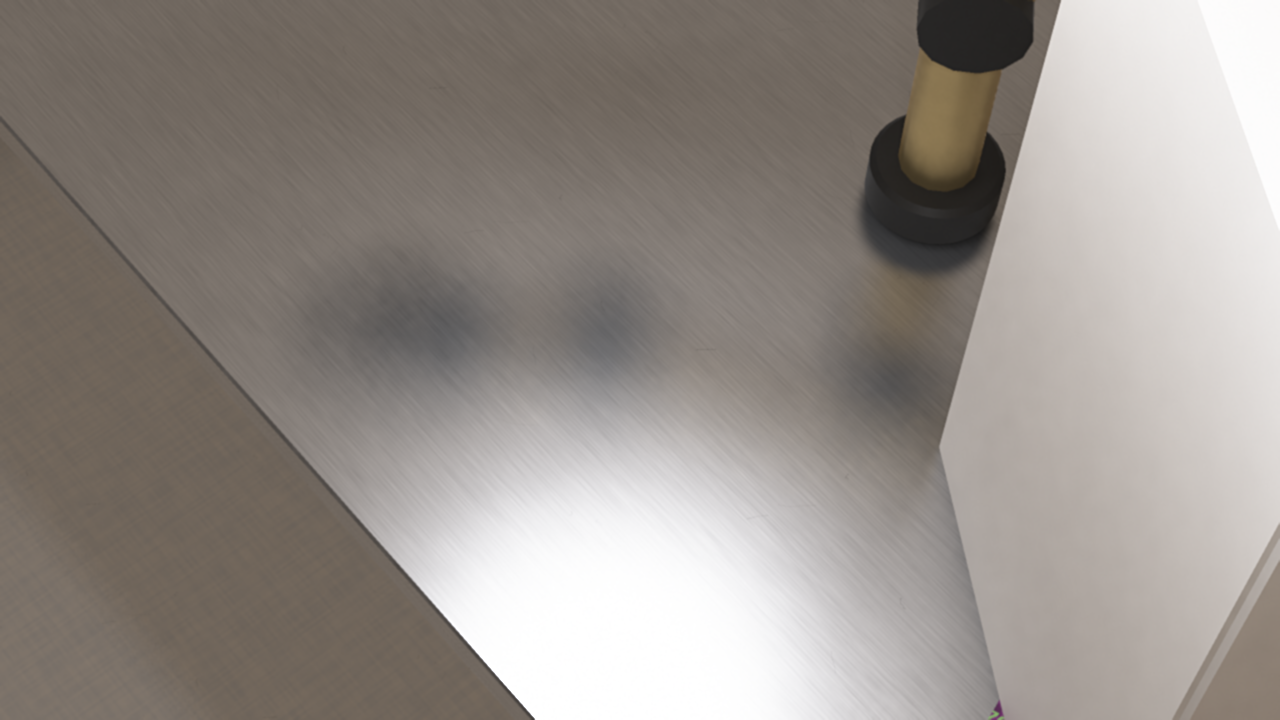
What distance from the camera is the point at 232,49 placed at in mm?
1508

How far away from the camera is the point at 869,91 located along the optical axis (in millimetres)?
1505

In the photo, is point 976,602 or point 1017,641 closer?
point 1017,641

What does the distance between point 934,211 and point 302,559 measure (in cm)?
111.2

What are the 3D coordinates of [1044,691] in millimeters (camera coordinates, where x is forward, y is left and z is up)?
(1172, -208, -170)

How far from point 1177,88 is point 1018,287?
0.880ft

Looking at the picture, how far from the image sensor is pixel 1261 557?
84.8cm

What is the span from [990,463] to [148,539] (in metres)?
1.318

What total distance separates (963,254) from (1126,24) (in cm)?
49.8

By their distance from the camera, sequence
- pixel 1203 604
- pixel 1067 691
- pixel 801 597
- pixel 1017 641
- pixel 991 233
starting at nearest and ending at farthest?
pixel 1203 604 → pixel 1067 691 → pixel 1017 641 → pixel 801 597 → pixel 991 233

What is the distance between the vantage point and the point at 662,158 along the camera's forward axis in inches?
57.84

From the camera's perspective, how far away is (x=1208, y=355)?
882 mm

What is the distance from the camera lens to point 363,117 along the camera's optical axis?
1.480 m

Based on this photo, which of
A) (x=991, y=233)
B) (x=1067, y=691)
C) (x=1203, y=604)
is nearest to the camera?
(x=1203, y=604)

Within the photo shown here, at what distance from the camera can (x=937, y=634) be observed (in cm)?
128.9

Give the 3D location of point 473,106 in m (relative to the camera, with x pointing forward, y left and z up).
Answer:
(1.488, 0.109, 0.165)

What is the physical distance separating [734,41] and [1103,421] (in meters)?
0.573

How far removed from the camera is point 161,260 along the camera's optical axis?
1.413 meters

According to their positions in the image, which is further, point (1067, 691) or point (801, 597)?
point (801, 597)

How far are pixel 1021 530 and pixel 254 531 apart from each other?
4.324ft

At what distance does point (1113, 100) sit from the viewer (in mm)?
968

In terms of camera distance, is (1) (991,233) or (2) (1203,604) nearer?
(2) (1203,604)

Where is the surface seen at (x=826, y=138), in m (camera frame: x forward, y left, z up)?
(1.482, -0.121, 0.144)
